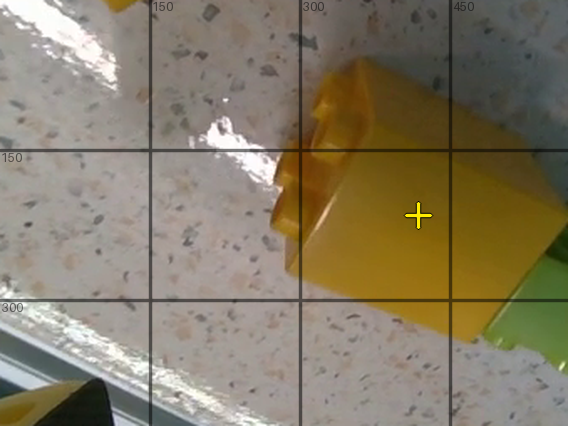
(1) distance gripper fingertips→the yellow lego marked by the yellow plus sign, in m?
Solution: Estimated at 0.032 m.
